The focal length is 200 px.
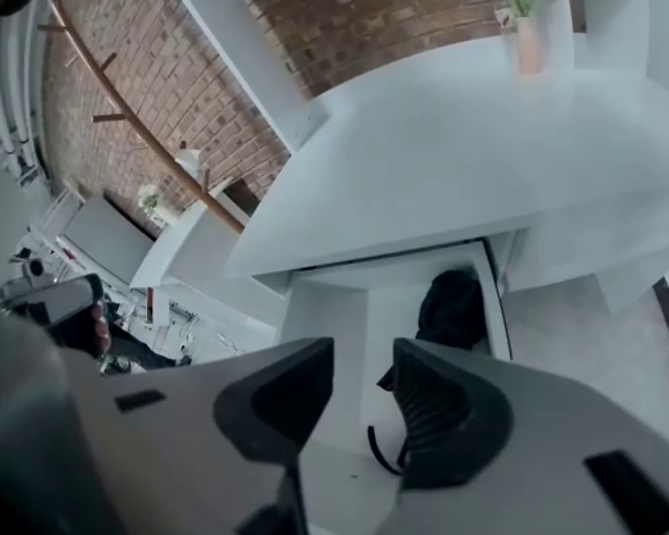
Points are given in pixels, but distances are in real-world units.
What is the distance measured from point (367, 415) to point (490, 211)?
32.7 cm

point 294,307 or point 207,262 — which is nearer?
point 294,307

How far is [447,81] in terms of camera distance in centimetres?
32.5

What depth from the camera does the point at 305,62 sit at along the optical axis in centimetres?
46.6

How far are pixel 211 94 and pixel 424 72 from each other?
2.646 ft

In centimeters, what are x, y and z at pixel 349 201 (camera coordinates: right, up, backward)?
(1.7, 8.2, -24.3)

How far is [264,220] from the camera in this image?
1.115ft

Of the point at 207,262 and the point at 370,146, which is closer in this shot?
the point at 370,146

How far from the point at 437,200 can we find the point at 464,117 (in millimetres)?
199

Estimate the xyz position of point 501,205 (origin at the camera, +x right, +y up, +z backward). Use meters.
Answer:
(0.142, 0.050, -0.131)

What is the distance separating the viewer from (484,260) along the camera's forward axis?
231mm

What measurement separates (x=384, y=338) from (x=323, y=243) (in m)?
0.205

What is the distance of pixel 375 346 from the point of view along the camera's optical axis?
331mm

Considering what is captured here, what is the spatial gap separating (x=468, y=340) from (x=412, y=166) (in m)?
0.244

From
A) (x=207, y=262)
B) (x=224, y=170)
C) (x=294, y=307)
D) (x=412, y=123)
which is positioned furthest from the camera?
(x=224, y=170)

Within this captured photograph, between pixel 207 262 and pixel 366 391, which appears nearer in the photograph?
pixel 366 391

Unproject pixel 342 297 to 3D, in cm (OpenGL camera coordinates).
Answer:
(1.6, -6.1, -41.2)

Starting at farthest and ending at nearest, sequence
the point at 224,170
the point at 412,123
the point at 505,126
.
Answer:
the point at 224,170, the point at 412,123, the point at 505,126

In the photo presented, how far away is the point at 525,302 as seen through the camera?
8.79 inches

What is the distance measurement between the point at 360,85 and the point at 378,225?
1.836ft

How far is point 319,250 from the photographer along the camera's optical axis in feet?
0.724

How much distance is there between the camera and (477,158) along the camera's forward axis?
6.66 inches

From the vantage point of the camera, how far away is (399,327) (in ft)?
1.061
